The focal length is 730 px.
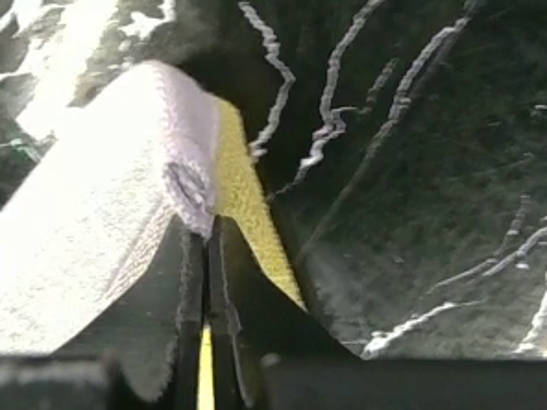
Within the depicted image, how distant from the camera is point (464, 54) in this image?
0.163 metres

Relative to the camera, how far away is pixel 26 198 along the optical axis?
18.4 cm

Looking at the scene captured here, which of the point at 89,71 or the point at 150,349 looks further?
the point at 89,71

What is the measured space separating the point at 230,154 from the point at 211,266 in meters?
0.059

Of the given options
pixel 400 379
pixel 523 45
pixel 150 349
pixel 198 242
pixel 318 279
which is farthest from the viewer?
pixel 318 279

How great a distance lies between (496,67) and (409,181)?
1.27 inches

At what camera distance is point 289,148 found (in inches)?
6.85

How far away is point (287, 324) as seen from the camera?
0.301ft

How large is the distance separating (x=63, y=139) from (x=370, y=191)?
7.8 cm

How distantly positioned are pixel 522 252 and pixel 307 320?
0.096 m

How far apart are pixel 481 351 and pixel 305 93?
0.248 ft

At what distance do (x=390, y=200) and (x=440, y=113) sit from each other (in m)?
0.023

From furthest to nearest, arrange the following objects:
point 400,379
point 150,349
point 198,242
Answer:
point 198,242
point 150,349
point 400,379

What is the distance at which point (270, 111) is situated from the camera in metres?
0.172

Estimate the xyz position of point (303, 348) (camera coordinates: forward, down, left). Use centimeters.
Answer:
(8.5, 1.6, -0.3)

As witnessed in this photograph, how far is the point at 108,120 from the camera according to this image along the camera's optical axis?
0.173 m

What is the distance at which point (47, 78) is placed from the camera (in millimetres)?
176

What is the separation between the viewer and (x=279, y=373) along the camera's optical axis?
0.035m

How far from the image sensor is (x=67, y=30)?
0.565 feet

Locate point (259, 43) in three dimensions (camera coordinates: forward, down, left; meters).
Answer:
(0.168, -0.038, 0.003)

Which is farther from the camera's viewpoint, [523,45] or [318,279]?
[318,279]

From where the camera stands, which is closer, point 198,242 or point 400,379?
point 400,379

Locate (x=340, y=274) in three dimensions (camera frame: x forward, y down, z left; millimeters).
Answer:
(182, 17, -16)
